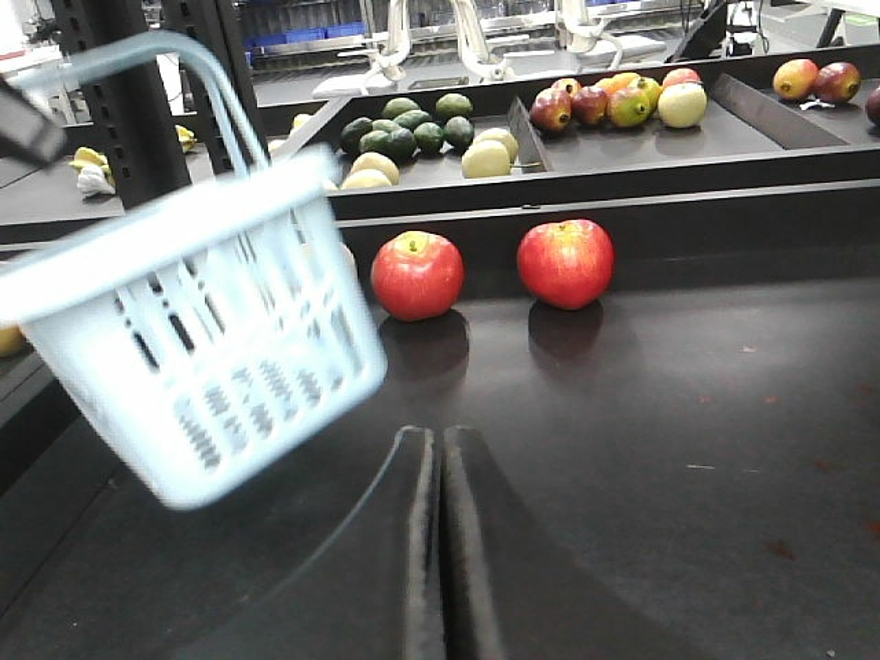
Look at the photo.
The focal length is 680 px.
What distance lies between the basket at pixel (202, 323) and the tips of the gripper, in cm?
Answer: 29.6
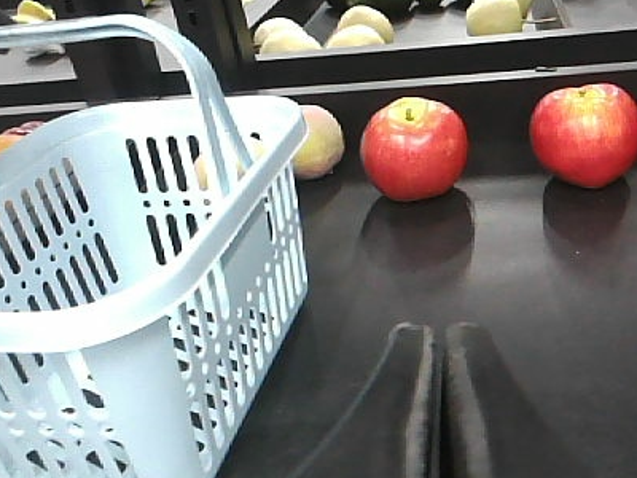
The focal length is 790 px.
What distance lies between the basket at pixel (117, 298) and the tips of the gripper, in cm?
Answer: 26.4
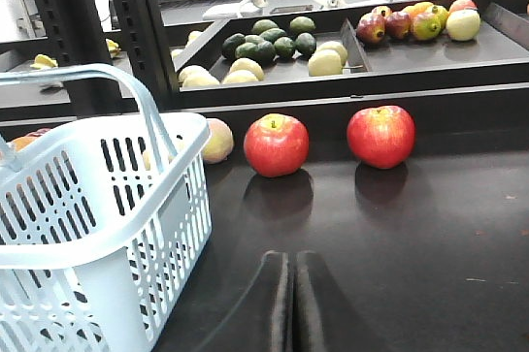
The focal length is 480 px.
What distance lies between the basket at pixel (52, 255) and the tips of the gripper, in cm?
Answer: 27.5
